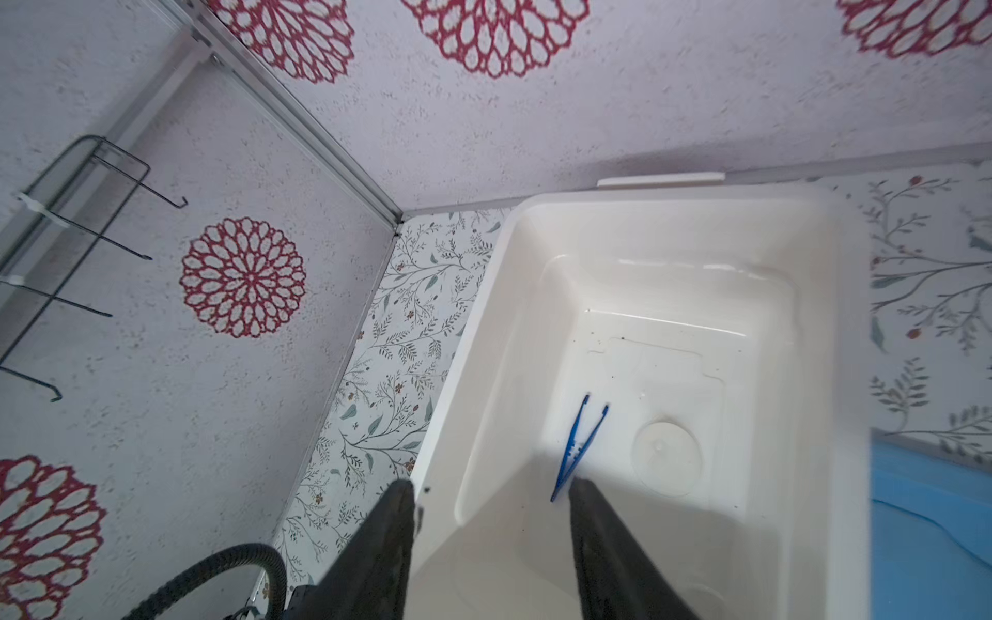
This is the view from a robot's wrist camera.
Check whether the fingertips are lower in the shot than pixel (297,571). No.
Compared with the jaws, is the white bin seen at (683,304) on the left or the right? Right, judging by the image.
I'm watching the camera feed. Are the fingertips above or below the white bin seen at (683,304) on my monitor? In the shot, the fingertips are below the white bin seen at (683,304).
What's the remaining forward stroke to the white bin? About 248 millimetres.
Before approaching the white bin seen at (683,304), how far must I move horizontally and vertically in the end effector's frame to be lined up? Go 197 millimetres right and 73 millimetres down.
